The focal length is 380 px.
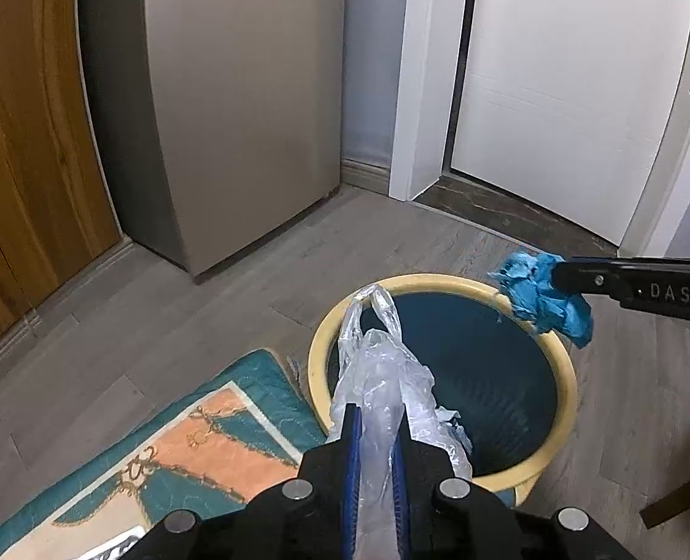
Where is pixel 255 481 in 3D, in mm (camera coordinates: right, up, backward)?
(-77, -162, -273)

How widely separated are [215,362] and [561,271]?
618 mm

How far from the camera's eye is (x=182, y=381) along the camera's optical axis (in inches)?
24.96

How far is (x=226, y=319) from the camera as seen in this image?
756 millimetres

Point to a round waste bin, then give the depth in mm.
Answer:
(562,379), 317 mm

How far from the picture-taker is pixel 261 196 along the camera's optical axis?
0.90m

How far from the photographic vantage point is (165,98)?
22.69 inches

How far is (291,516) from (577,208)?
1.34 meters

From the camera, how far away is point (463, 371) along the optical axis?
1.549ft

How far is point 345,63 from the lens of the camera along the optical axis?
1002 millimetres

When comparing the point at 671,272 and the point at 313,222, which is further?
the point at 313,222

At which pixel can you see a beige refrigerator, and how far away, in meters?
(246, 85), 0.712 meters

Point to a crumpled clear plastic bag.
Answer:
[390, 410]

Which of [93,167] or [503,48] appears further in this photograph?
[503,48]

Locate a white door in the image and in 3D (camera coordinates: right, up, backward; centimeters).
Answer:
[577,67], at (69.2, 69.6, -87.4)

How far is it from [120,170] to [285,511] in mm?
937

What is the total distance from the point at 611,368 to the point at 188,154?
3.205 ft

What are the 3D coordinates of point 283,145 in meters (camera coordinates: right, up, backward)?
(-0.154, 0.335, -0.890)

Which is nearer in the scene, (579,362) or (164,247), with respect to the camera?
(579,362)

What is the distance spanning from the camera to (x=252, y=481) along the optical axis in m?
0.27

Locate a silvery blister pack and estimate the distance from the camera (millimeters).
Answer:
(102, 557), 203 millimeters

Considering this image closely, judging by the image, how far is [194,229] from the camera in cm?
76.2
